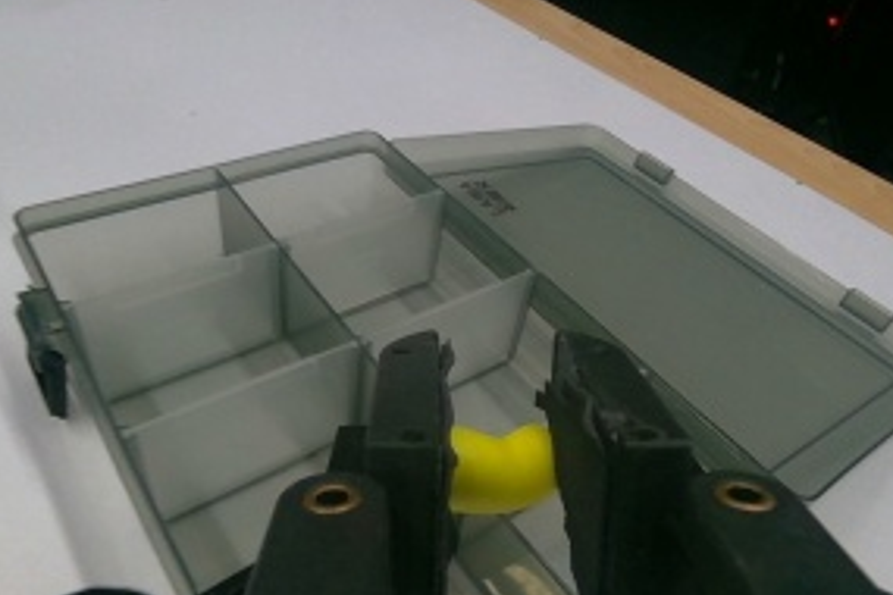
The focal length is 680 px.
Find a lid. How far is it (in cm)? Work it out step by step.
Pixel: (797, 374)
Edge pixels: (424, 139), (878, 441)
Apparent size = sqrt((878 - 424)^2 + (441 - 139)^2) = 545 px
True size ≈ 21.9 cm
Distance from the camera = focal length * true size / apparent size = 680 * 21.9 / 545 = 27.3 cm
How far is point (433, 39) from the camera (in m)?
0.440
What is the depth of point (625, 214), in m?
0.313
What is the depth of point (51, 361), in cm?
18.6
